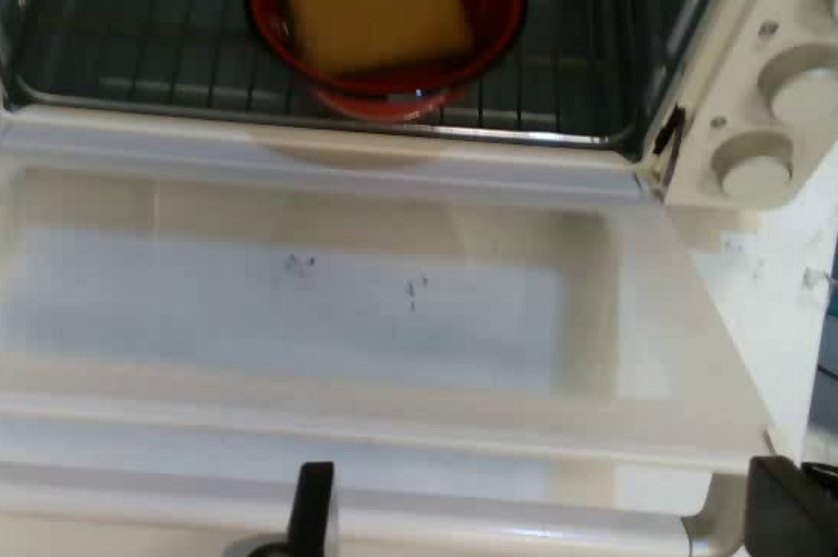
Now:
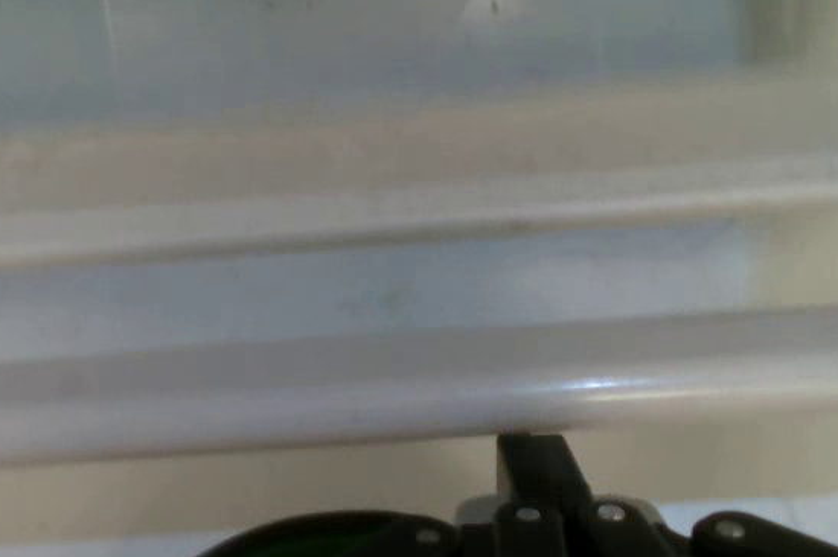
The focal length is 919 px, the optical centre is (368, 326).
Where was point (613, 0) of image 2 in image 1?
[483, 313]
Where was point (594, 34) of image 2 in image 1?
[470, 331]
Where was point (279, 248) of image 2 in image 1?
[267, 434]
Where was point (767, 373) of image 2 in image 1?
[485, 528]
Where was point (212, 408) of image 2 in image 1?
[218, 508]
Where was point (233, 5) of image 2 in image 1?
[254, 278]
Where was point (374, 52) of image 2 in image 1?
[335, 320]
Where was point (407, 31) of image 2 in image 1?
[358, 311]
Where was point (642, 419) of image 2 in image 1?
[425, 542]
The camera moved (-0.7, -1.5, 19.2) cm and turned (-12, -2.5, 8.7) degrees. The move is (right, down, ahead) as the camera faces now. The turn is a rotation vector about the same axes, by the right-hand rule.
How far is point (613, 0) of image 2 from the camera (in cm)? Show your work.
In image 1: (483, 313)
Lens distortion: small
With the camera's turn undone = (483, 313) rotated by (12, 2.5, -8.7) degrees = (509, 96)
Shift in x = 509 - 613 = -104 px
Pixels from centre = 509 - 368 = 141 px
Depth = (focal length × move right - pixels from centre × move ahead) / shift = (919 × (-0.7) - 141 × 19.2) / (-104) = (-643.3 - 2707.2) / (-104) = -3350.5 / (-104) = 32.2 cm
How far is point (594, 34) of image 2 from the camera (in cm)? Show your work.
In image 1: (470, 331)
Lens distortion: small
With the camera's turn undone = (470, 331) rotated by (12, 2.5, -8.7) degrees = (498, 117)
Shift in x = 498 - 594 = -96 px
Pixels from centre = 498 - 368 = 130 px
Depth = (focal length × move right - pixels from centre × move ahead) / shift = (919 × (-0.7) - 130 × 19.2) / (-96) = (-643.3 - 2496) / (-96) = -3139.3 / (-96) = 32.7 cm
